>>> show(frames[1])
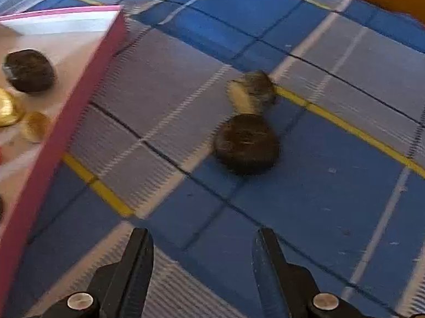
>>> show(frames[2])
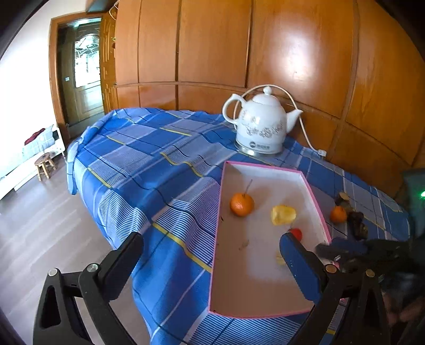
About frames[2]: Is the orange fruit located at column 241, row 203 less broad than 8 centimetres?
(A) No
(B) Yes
B

